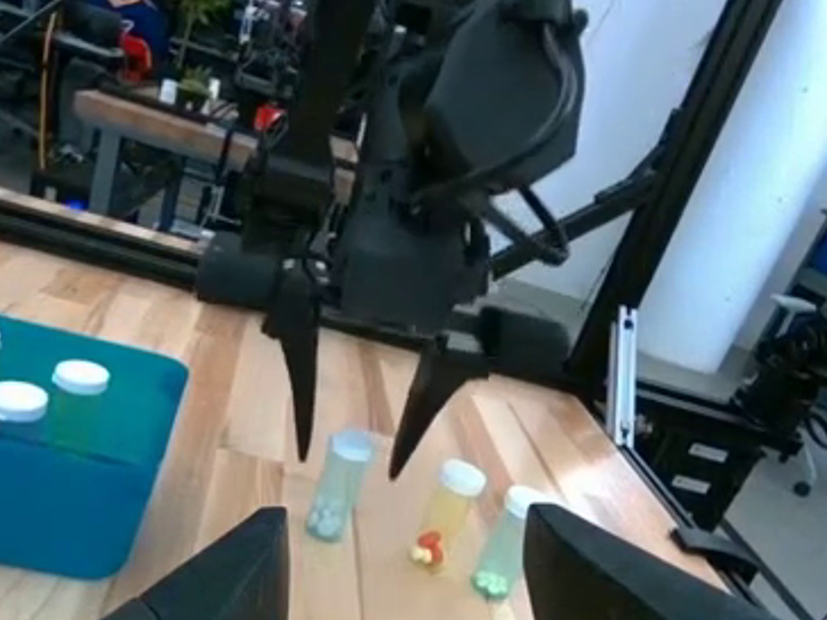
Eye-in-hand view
how far away is the bottle at (462, 475) from the camera in this shot
[cm] Return JSON. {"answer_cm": 41.1}
How far past the fingertips, in the pointing direction, is the white cap at (17, 400)? [cm] Return JSON. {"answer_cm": 22.0}
Quick one: lateral offset from the jaws to the bottle at (462, 475)? [cm] Return JSON. Use signs: + is right. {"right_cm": 5.2}
